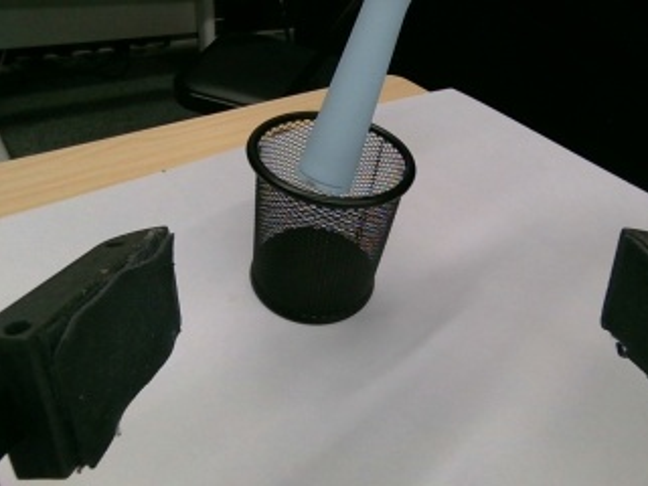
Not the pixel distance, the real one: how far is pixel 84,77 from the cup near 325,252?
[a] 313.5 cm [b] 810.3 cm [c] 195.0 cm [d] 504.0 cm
c
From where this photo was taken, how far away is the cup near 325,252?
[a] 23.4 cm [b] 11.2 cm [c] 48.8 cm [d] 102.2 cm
a
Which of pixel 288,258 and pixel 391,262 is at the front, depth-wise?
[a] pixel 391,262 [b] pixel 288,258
b
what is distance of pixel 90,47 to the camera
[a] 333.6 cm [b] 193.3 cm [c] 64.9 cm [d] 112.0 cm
b
